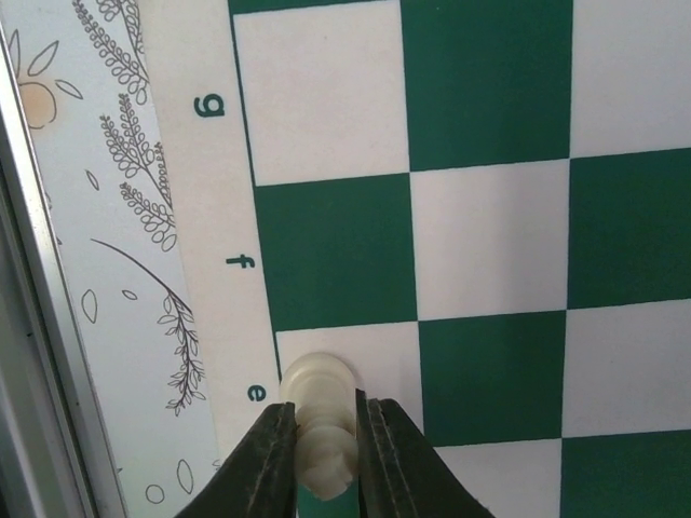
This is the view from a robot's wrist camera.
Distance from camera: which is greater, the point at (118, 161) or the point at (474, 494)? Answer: the point at (474, 494)
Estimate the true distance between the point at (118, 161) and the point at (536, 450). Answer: 13.2 cm
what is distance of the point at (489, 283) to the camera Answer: 11.6 cm
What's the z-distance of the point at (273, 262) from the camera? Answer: 11.4 cm
